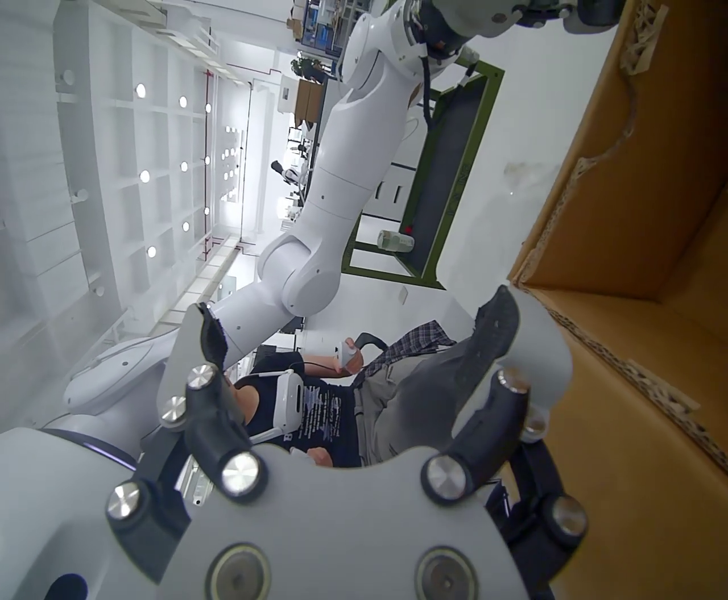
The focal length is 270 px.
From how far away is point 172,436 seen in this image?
0.243 feet

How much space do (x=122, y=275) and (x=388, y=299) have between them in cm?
497.5

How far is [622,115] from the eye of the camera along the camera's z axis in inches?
5.79

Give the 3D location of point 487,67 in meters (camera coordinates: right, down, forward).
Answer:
(0.356, -0.589, 0.669)

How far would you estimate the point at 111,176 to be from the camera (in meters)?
4.257

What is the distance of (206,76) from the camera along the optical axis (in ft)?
19.676

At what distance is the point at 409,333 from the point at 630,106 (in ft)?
2.744

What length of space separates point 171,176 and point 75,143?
1.915 metres

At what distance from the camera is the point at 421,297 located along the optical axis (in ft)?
6.209

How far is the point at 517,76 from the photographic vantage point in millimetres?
399

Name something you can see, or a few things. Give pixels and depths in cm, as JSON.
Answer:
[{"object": "bottle", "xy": [394, 241], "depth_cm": 110.4}, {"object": "cardboard wall", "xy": [625, 238], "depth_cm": 19.4}]

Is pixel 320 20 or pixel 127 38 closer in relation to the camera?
pixel 127 38

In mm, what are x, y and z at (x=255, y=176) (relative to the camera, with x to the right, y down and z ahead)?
(-2360, -2735, 6498)

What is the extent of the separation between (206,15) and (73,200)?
4.070 metres

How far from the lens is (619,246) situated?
19.7 centimetres

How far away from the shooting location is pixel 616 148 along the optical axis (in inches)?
6.16

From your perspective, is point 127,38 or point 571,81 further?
point 127,38

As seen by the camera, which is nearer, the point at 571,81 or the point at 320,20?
the point at 571,81
